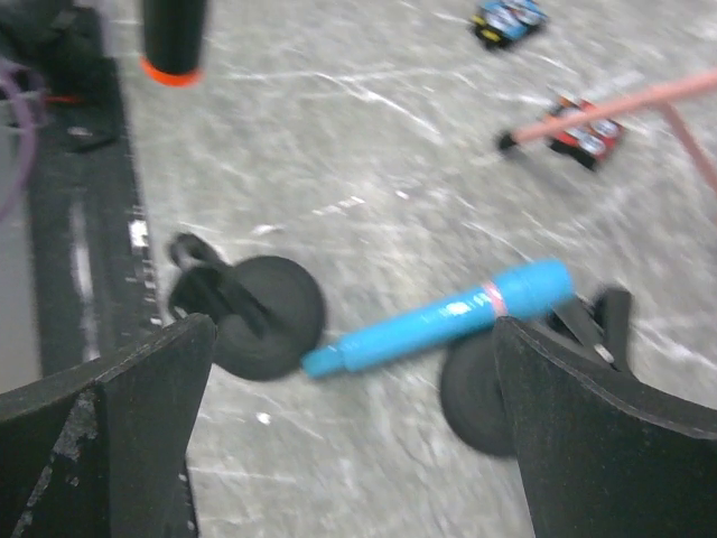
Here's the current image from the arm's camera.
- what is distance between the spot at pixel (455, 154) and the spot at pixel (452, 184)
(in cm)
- 3.4 cm
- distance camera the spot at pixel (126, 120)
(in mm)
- 543 mm
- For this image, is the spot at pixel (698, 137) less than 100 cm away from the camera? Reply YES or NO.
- YES
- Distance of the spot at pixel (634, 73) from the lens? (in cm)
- 49.8 cm
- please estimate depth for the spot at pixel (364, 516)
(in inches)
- 15.5 in
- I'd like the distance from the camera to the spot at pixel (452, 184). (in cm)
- 47.9 cm
